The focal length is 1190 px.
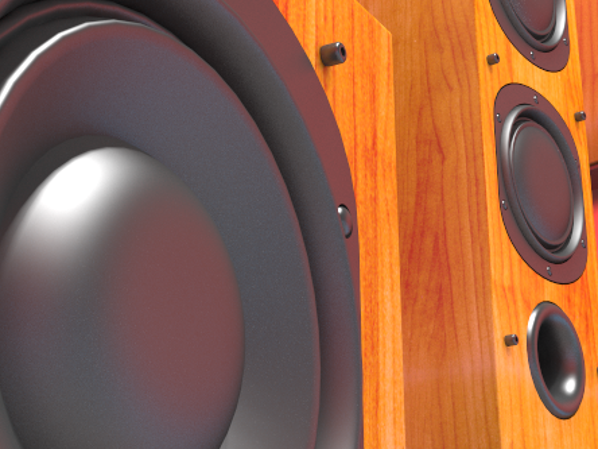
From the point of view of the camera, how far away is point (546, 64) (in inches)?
44.8

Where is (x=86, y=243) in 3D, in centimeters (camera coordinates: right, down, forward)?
(-6, 1, 35)

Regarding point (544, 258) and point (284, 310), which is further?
point (544, 258)

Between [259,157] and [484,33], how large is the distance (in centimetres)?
64

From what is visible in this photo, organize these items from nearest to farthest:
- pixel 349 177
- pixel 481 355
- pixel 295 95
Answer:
pixel 295 95, pixel 349 177, pixel 481 355

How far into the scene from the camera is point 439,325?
0.99 m

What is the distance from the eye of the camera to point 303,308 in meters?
0.46

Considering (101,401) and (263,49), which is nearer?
(101,401)

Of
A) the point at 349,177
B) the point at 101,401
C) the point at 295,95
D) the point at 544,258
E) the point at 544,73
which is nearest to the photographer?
the point at 101,401

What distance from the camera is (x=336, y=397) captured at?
0.47m

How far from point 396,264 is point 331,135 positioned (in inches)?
3.0

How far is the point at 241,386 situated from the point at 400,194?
62 centimetres

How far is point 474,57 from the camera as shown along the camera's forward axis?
40.7 inches

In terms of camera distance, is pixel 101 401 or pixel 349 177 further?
pixel 349 177

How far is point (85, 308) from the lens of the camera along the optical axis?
343 millimetres

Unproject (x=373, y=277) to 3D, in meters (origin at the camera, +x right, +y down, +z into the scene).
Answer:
(0.03, 0.02, 0.52)

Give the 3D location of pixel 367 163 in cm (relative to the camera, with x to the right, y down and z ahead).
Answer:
(3, -3, 53)

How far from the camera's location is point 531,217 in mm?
1043

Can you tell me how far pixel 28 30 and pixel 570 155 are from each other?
0.84 m

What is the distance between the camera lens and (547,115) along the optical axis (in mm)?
1103

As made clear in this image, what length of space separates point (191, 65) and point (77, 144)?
2.2 inches

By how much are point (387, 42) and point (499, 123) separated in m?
0.48

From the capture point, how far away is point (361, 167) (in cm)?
53
